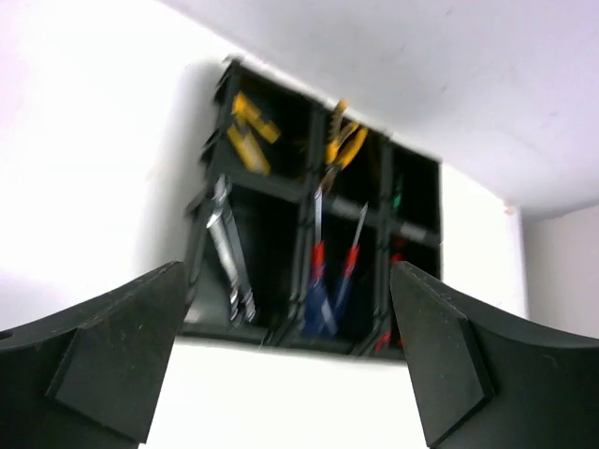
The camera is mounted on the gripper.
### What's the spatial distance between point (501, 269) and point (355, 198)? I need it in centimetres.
43.0 cm.

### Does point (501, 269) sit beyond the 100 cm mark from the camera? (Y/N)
N.

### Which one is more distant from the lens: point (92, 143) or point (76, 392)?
Point (92, 143).

